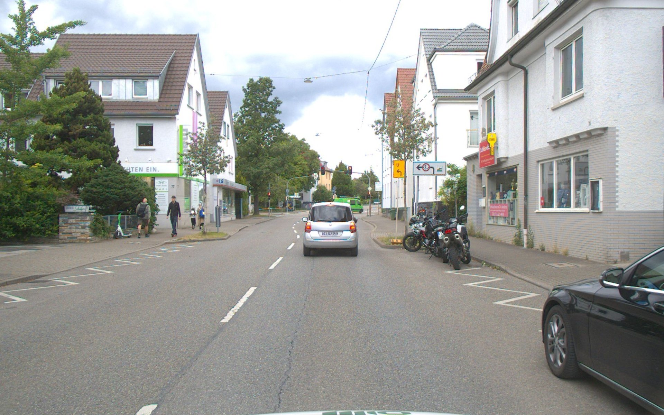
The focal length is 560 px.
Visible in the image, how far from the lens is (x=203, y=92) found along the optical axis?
41.6 m

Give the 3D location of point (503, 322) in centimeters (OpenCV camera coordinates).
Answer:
(224, 153, 755)

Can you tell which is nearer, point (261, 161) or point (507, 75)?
point (507, 75)

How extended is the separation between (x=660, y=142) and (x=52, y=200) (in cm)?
2077

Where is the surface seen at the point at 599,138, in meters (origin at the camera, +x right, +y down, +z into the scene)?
(6.40, -1.53, 13.62)

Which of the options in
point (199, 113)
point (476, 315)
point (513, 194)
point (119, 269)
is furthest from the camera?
point (199, 113)

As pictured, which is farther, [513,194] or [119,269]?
[513,194]

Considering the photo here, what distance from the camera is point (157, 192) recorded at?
3424 cm

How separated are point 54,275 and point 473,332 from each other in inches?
415

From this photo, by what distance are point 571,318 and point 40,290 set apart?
383 inches

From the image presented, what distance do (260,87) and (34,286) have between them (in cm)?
6739

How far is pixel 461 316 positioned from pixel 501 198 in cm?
1457

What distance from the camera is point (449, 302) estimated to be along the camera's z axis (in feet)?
29.7

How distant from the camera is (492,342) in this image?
6.38 m

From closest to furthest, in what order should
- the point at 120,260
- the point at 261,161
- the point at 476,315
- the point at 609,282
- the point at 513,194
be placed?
the point at 609,282
the point at 476,315
the point at 120,260
the point at 513,194
the point at 261,161

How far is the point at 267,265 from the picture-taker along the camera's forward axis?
14392 millimetres

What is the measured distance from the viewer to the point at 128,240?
23221 millimetres

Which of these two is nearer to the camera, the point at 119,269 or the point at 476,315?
the point at 476,315

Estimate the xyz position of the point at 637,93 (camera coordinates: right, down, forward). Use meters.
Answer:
(7.05, -2.48, 13.12)

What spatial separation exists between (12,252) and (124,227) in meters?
11.9

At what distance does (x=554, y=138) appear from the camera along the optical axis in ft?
52.0

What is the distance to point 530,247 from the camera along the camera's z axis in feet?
58.8

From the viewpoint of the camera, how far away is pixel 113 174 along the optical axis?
26.7 meters
